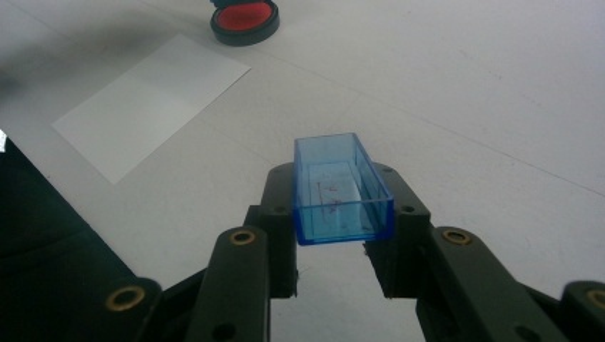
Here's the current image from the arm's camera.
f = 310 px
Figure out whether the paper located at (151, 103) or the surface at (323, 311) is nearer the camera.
That's the surface at (323, 311).

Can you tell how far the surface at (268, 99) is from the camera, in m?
Approximately 0.254 m.

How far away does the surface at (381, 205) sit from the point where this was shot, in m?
That's 0.077 m.

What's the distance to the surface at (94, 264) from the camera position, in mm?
Maybe 197 mm.

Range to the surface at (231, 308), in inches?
Close to 2.0 in.

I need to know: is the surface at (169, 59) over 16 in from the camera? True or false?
false

